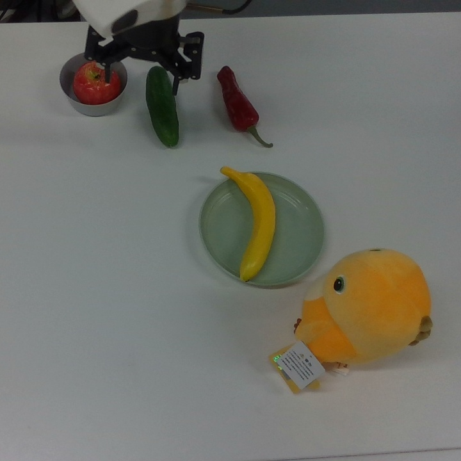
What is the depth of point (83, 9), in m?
0.589
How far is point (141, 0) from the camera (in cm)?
57.9
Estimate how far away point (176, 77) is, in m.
0.746
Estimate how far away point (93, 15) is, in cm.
58.3
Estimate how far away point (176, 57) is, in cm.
73.3
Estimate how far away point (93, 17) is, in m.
0.583
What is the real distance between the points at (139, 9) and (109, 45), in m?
0.157
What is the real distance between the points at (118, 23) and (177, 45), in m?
0.125
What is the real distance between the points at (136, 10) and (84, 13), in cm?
5.4
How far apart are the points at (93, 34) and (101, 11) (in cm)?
11.3
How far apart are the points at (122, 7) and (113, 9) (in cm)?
1.0
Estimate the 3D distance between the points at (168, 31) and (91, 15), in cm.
10.3
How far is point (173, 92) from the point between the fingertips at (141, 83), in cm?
4.7
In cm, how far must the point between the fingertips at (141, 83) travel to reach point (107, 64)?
6.4
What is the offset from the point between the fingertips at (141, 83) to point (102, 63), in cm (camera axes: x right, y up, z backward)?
-4.9, 1.4, 4.7
